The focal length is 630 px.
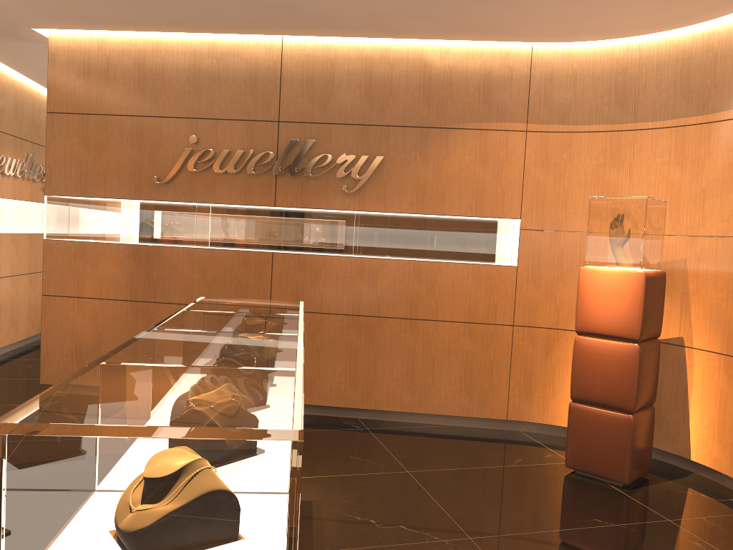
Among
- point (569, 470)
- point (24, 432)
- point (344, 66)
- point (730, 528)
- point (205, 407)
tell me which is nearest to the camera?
point (24, 432)

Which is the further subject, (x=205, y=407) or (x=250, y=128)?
(x=250, y=128)

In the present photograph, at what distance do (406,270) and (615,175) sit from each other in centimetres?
188

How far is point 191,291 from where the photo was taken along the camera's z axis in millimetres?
5725

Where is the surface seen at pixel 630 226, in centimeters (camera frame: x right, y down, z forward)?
(180, -33, 432)

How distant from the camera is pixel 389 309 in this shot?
5.58m

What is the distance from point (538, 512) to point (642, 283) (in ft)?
5.40

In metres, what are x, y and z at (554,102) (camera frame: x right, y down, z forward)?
(1.58, -1.46, 5.35)

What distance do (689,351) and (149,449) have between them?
14.8ft

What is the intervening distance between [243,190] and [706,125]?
3738 mm

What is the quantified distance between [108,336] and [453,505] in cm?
357

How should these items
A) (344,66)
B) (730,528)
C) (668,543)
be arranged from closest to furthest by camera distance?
(668,543)
(730,528)
(344,66)

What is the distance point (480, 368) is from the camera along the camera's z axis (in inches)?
218

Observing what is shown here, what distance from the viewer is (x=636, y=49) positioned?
5.07 meters

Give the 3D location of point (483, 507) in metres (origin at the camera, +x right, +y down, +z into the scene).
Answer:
(0.72, 1.43, 3.92)

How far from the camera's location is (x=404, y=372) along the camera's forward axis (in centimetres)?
560

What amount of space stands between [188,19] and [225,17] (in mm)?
340

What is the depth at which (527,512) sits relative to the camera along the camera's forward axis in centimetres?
388

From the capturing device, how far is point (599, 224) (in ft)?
14.7

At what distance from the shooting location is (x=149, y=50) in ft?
18.5

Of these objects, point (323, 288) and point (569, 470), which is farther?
point (323, 288)

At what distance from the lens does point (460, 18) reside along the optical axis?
479cm

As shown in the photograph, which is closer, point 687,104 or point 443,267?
point 687,104
